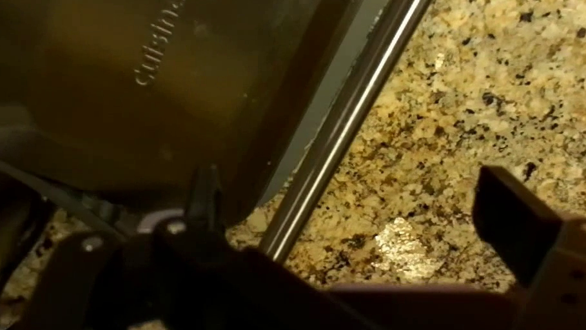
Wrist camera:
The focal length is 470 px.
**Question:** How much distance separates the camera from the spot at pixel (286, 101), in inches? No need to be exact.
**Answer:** 14 inches

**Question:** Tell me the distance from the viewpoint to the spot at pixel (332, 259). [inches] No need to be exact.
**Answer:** 21 inches

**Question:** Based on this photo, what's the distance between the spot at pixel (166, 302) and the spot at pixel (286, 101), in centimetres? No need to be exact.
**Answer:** 27 centimetres

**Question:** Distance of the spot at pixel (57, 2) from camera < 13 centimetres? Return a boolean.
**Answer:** false

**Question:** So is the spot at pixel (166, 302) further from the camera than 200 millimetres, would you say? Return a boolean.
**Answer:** false

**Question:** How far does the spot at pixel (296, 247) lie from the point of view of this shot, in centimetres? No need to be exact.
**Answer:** 54 centimetres

